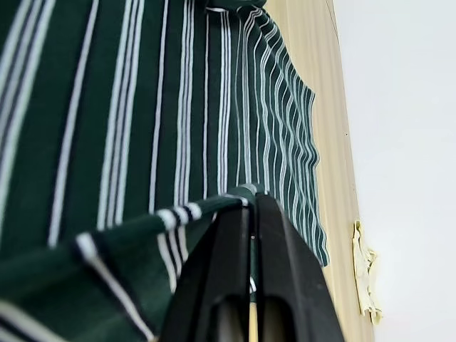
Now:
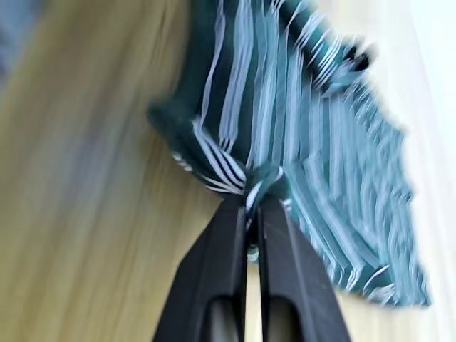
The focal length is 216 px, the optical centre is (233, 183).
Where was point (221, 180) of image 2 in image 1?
moved
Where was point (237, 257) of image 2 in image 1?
on the gripper
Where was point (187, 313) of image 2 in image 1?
on the gripper
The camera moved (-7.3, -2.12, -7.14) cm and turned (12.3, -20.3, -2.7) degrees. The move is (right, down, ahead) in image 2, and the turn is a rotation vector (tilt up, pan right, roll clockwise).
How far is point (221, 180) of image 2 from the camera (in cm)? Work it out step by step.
Match in image 1: it moved, so can't triangulate
Depth by eye ≈ 10.6 cm
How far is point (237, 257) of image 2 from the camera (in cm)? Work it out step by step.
Match in image 1: it moves with the camera, so can't triangulate
Depth by eye ≈ 6.2 cm
